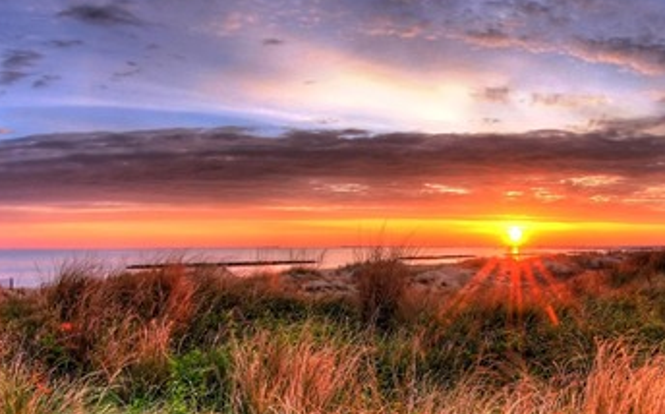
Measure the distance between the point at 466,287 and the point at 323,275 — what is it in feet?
12.9

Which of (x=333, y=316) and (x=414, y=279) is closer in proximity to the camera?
(x=333, y=316)

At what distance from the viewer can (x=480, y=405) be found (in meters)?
6.40

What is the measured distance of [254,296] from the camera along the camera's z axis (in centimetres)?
1165

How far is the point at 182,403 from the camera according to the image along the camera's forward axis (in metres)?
6.77

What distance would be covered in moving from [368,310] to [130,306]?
124 inches

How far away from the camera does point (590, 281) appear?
16161 millimetres

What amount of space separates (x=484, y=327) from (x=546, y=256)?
17.2 meters

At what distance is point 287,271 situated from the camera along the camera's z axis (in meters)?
17.1

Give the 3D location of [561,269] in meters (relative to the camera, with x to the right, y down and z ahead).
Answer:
(6.17, 1.70, 21.15)

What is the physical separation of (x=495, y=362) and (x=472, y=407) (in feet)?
7.32

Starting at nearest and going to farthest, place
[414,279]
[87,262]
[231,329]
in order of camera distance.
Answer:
[231,329] → [87,262] → [414,279]

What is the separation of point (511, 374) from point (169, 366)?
332cm

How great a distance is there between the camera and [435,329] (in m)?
9.72

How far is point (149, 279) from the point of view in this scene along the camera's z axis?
1137 cm

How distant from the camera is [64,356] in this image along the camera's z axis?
8.82m

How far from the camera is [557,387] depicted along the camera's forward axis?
7609mm

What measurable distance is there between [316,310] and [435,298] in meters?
1.95

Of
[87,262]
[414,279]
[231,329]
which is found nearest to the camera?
[231,329]

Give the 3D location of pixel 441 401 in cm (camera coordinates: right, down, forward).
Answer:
(93, 160, 678)

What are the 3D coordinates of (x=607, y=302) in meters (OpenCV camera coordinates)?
(4.01, 1.40, 11.42)

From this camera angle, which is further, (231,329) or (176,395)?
(231,329)

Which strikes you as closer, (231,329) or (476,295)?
(231,329)
